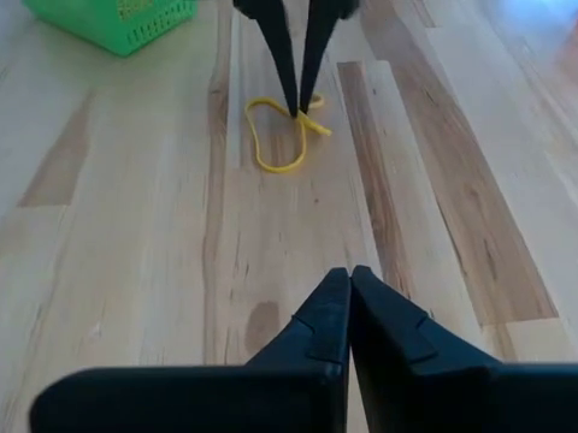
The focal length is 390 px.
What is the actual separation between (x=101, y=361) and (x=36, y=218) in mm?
104

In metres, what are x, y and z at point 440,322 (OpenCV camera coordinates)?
(0.077, 0.054, 0.194)

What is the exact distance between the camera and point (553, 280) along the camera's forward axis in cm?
20.4

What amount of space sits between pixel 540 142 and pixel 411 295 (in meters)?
0.159

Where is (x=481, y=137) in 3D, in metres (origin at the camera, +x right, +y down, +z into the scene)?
(0.137, -0.056, 0.269)

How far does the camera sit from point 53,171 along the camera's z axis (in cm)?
26.4

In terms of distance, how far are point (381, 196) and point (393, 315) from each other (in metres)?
0.177

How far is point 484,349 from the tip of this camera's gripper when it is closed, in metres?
0.120

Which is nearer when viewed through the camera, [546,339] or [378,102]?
[546,339]

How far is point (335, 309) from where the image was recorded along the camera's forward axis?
76 mm

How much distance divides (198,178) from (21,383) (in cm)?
13.9

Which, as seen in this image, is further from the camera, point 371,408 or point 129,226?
point 129,226

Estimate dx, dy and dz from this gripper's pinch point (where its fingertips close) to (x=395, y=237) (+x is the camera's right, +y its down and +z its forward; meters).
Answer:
(0.045, -0.006, 0.116)

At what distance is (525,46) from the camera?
1.089ft

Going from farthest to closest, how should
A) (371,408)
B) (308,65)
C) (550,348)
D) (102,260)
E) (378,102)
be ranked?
(378,102) → (308,65) → (102,260) → (550,348) → (371,408)

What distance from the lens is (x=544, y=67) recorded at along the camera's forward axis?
1.027 feet

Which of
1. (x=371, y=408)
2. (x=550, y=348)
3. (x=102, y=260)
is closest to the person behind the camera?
(x=371, y=408)

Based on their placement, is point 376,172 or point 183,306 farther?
point 376,172

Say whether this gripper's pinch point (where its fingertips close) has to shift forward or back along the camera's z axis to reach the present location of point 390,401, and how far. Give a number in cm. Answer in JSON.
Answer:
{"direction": "back", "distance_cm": 4.3}

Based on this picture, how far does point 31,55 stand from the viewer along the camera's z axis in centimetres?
34.0

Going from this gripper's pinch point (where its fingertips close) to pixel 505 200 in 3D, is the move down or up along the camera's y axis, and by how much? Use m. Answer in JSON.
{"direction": "up", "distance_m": 0.029}

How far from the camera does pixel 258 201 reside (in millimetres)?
244

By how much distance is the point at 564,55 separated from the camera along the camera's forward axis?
0.322 metres

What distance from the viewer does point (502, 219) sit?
0.229 meters

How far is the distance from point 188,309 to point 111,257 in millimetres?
57

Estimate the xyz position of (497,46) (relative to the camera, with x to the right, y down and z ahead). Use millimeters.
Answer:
(185, -151, 332)

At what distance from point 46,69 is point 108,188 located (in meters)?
0.152
